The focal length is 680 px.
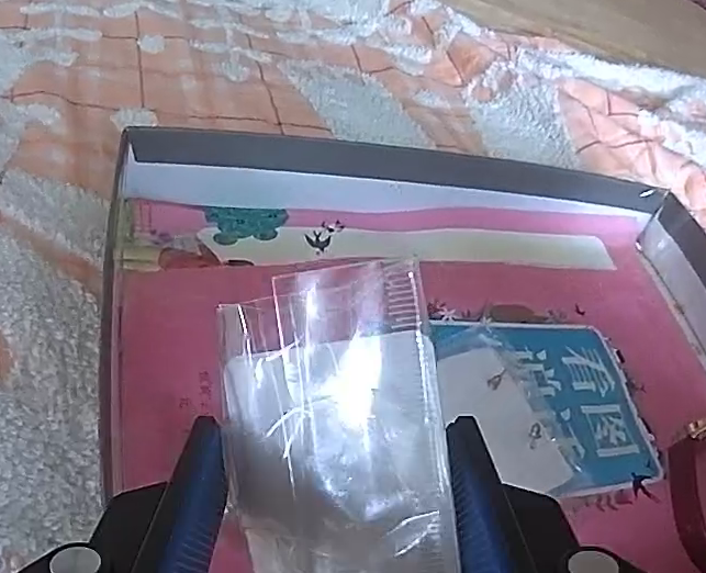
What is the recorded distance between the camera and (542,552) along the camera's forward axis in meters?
0.080

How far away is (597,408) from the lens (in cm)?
27.7

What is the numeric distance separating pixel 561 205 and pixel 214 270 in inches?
7.56

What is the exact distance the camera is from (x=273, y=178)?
30.0 cm

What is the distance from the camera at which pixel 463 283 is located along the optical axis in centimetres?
30.9

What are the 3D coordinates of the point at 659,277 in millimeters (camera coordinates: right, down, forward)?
(179, -5, 367)

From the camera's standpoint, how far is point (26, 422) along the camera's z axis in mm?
204

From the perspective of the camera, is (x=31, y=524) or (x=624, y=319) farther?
(x=624, y=319)

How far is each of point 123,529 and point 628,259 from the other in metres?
0.346

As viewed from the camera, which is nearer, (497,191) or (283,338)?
(283,338)

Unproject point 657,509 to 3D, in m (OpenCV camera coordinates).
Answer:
(0.126, 0.093, 0.250)

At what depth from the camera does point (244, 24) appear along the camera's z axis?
1.451ft

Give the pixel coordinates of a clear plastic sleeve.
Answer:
(344, 444)

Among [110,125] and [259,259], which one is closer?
[259,259]

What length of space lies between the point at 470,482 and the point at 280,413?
3.2 centimetres

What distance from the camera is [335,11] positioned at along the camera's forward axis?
0.504 meters

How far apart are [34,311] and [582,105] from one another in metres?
0.362

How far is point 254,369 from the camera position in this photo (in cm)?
10.9
